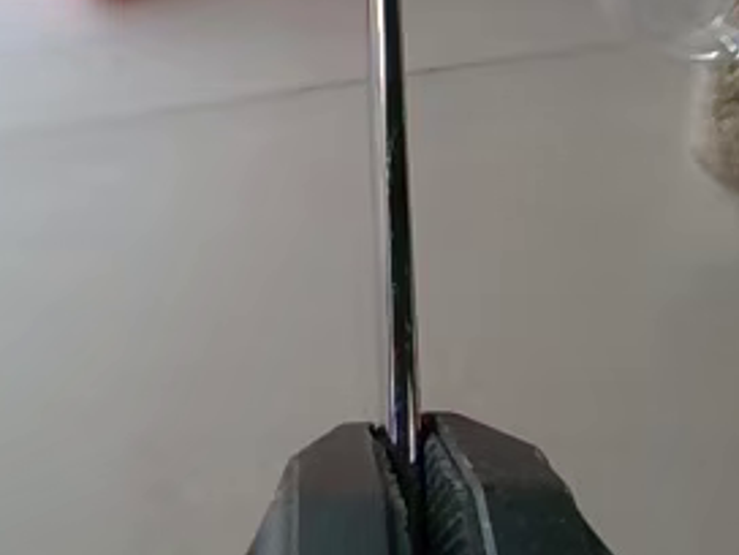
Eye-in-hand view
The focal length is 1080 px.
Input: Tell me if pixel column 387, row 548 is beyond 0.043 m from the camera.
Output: Yes.
